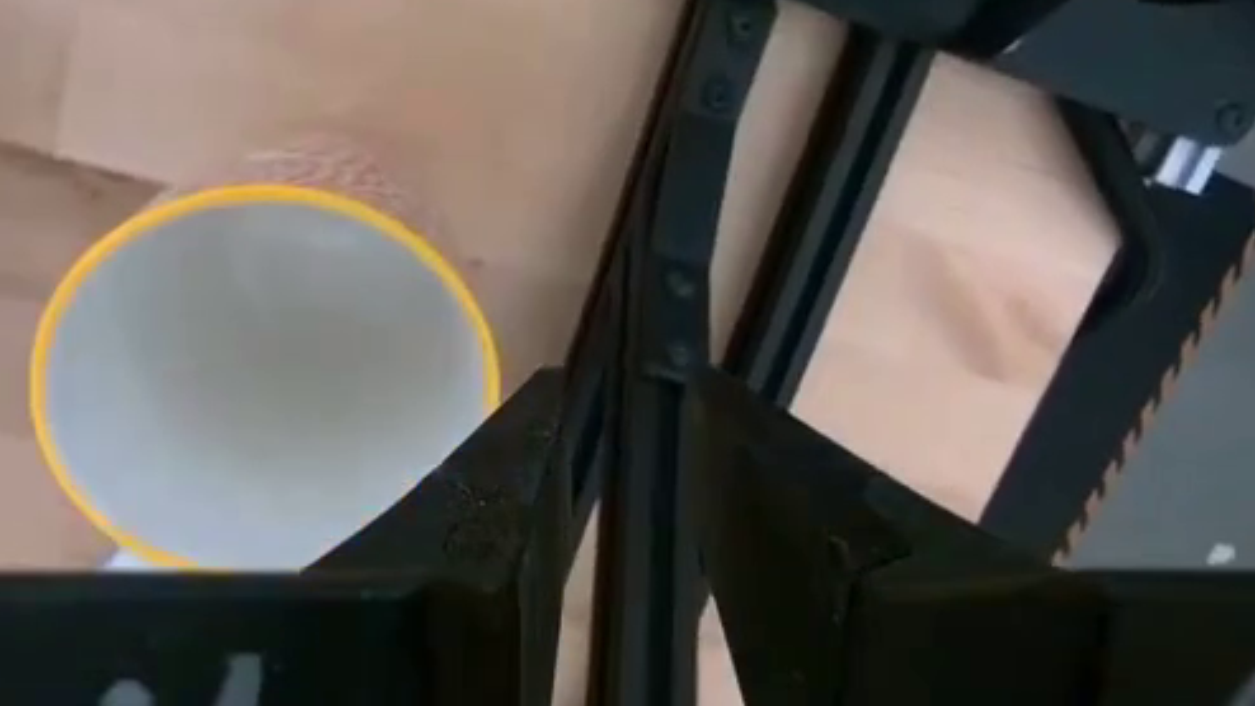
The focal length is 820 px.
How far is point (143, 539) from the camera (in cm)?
15.7
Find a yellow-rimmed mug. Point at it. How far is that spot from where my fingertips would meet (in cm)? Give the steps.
Where the fingertips would meet: at (637, 395), depth: about 10.9 cm
Yellow-rimmed mug: at (234, 280), depth: about 15.4 cm
Ahead = object depth - fingertip depth = 15.4 - 10.9 = 4.5 cm
Right of the fingertips: about -7.2 cm
Down from the fingertips: about -1.4 cm
Distance = sqrt(ahead^2 + right^2 + down^2) = sqrt(4.5^2 + (-7.2)^2 + (-1.4)^2) = 8.6 cm
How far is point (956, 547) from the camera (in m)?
0.061
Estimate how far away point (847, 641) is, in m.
0.062
